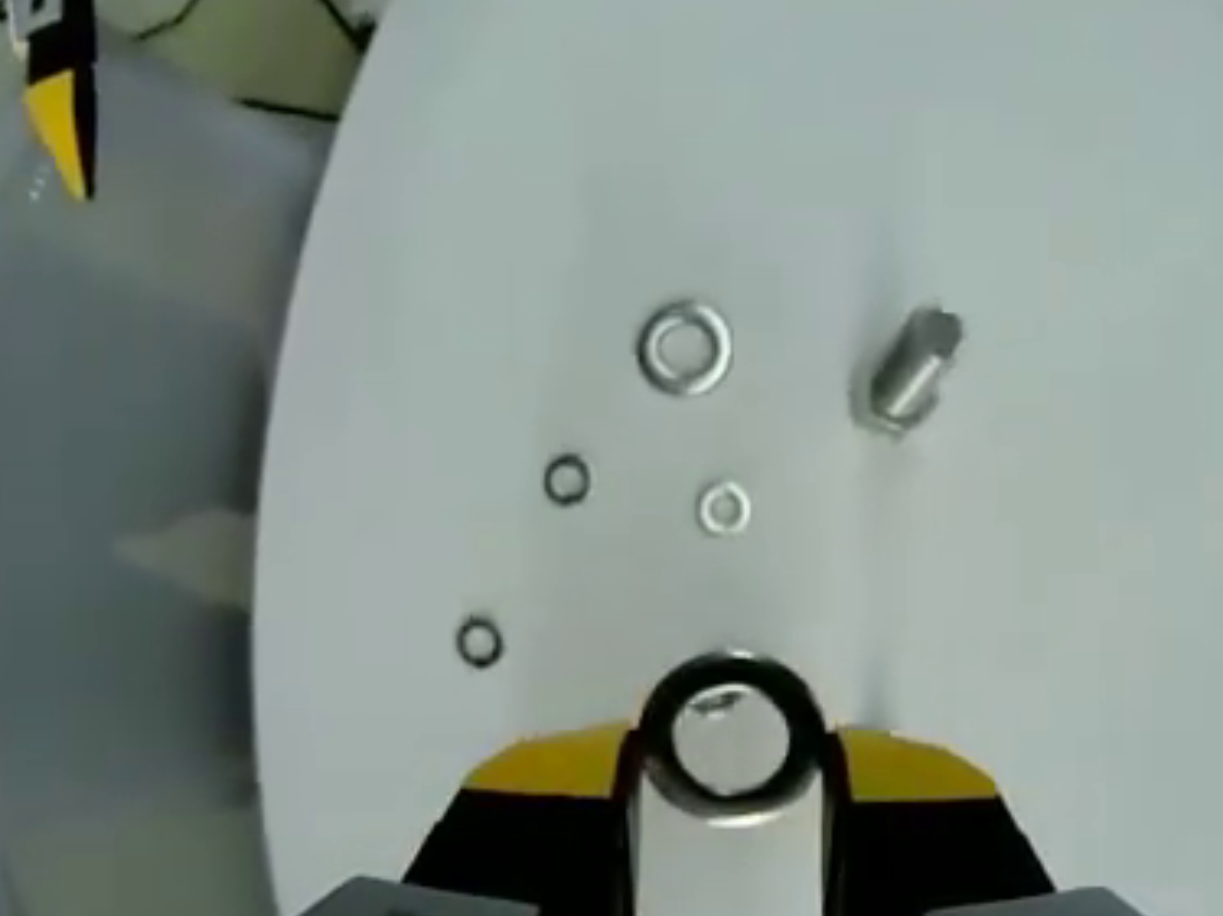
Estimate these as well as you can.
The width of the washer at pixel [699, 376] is 3.5 centimetres.
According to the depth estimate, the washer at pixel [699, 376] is 25.7 centimetres from the camera.
